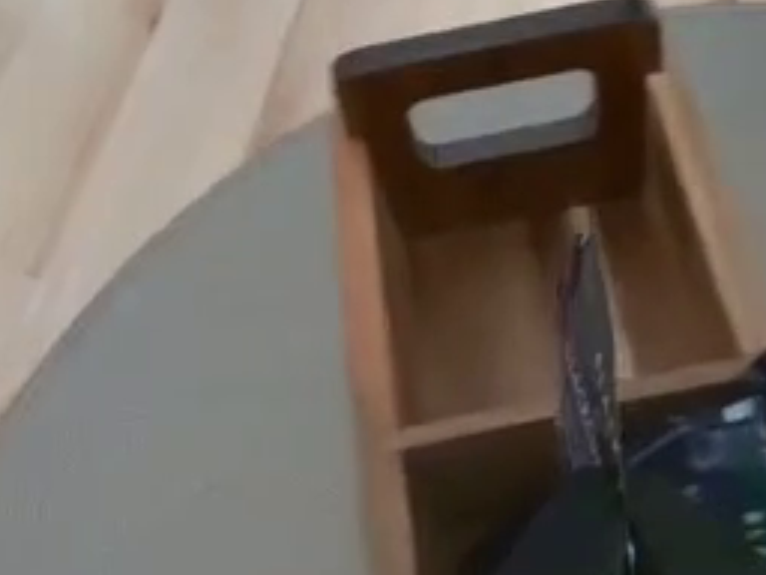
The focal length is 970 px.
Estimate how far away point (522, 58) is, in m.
0.200
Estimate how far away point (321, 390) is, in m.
0.232
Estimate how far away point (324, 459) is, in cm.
22.3
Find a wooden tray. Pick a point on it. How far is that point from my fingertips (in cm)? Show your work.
Where the fingertips would meet: pixel (616, 512), depth ≈ 10.9 cm
Wooden tray: pixel (465, 211), depth ≈ 23.5 cm
Ahead = object depth - fingertip depth = 23.5 - 10.9 = 12.6 cm
Right of the fingertips ≈ -2.4 cm
Down from the fingertips ≈ -5.1 cm
Distance = √(ahead² + right² + down²) = √(12.6² + (-2.4)² + (-5.1)²) = 13.8 cm
